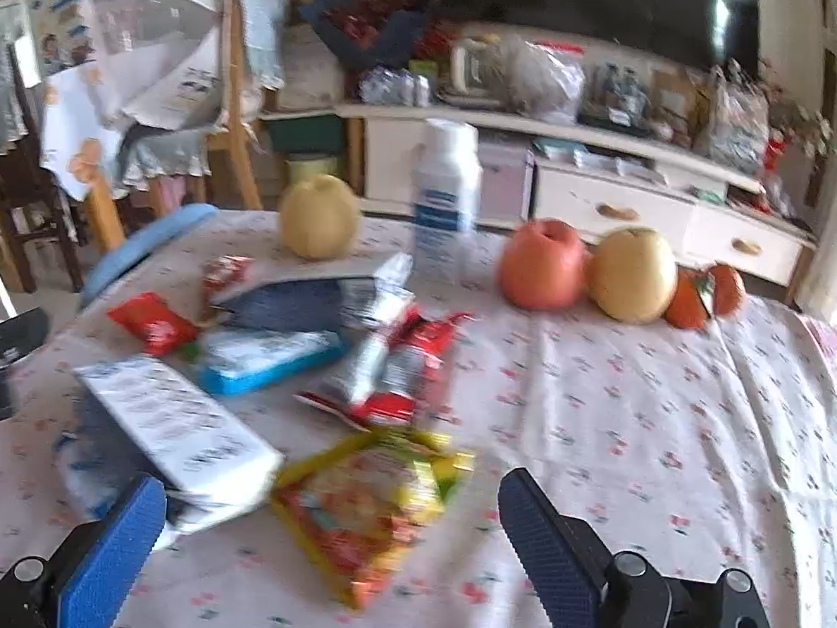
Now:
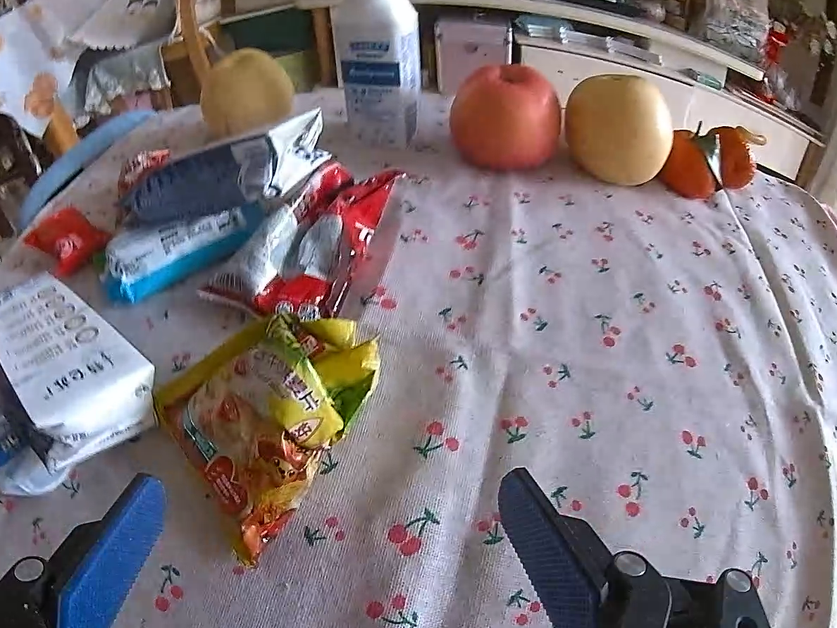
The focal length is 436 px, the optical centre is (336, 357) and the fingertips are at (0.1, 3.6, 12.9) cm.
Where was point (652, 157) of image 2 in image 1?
[656, 299]
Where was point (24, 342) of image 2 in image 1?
[148, 417]
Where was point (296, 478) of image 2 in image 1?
[403, 547]
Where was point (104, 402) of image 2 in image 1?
[242, 481]
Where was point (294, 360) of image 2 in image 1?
[412, 461]
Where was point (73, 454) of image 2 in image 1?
[205, 519]
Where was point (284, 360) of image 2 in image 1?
[404, 460]
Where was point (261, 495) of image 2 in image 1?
[373, 558]
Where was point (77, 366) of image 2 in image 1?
[210, 447]
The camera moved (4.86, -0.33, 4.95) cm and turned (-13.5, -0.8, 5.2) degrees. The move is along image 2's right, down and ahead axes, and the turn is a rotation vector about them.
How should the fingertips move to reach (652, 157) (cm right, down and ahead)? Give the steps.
In image 1: (656, 299)
Lens distortion: too large to triangulate
Estimated depth ~ 20.0 cm
Right of the camera ~ 20.2 cm
Down from the camera ~ -12.8 cm
Offset = (right, down, depth) - fingertips = (20.2, -12.8, 20.0) - (0.1, 3.6, 12.9) = (20.1, -16.4, 7.1) cm
Is that point where the fingertips would close? no
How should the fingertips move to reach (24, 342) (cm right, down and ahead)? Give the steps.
In image 1: (148, 417)
Lens distortion: too large to triangulate
Estimated depth ~ 15.8 cm
Right of the camera ~ -14.0 cm
Down from the camera ~ -0.7 cm
Offset = (right, down, depth) - fingertips = (-14.0, -0.7, 15.8) - (0.1, 3.6, 12.9) = (-14.1, -4.3, 2.9) cm
Is that point where the fingertips would close? no
